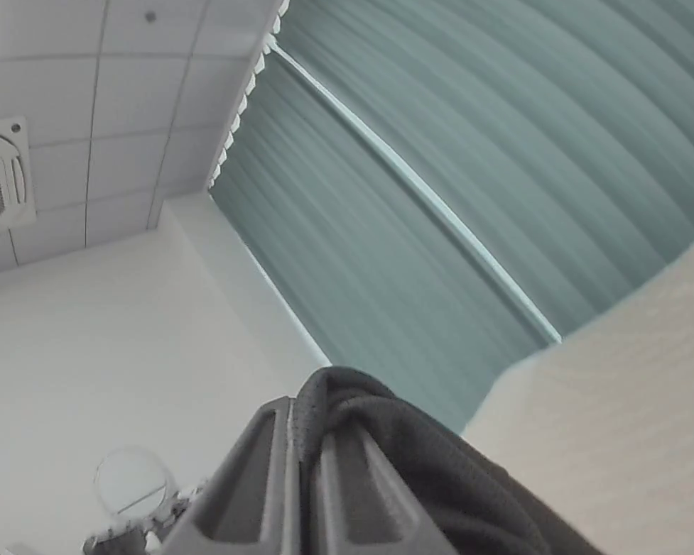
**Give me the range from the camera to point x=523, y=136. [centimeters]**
Roughly 160.1 cm

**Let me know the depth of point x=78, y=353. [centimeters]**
Roughly 229.9 cm

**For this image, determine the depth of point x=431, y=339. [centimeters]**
Roughly 233.9 cm

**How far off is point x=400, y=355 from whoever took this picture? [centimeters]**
Roughly 252.9 cm

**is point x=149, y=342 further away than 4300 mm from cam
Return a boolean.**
False

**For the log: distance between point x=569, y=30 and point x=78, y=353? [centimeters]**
Roughly 355.1 cm

